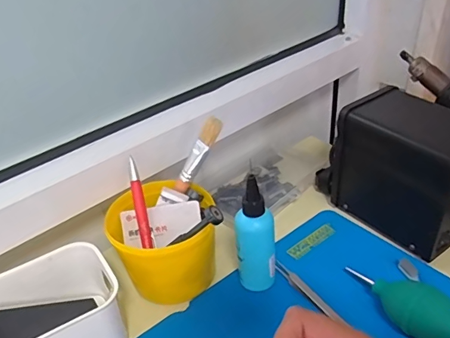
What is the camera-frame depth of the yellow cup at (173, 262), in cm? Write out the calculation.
Edges: (159, 180), (159, 304)
True size parallel to the image plane ≈ 13.1 cm
Size in the image = 304 − 180 = 124 px
Focal length ≈ 450 px
Depth = focal length × true size ÷ size in the image = 450 × 13.1 ÷ 124 = 47.5 cm
